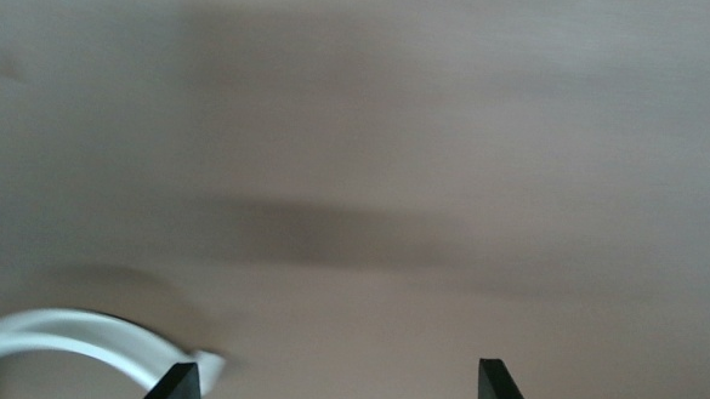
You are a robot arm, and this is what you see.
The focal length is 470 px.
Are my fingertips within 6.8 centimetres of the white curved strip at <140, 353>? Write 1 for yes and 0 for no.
0
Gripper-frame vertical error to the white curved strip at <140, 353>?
3.7 centimetres down
